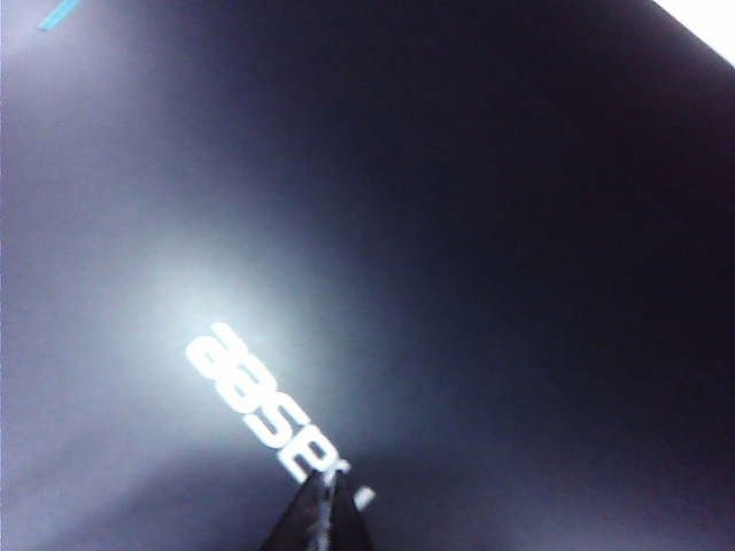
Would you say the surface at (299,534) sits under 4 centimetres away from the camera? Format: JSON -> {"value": false}
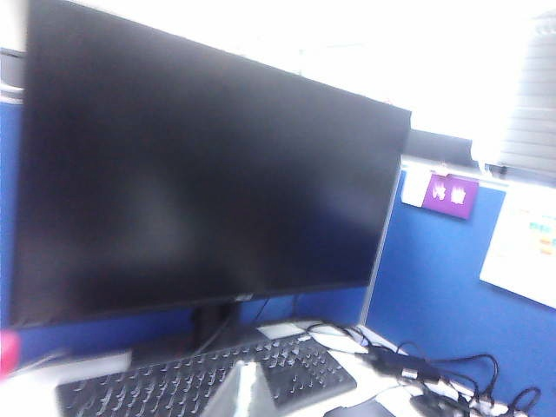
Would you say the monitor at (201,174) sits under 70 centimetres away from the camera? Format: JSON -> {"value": true}
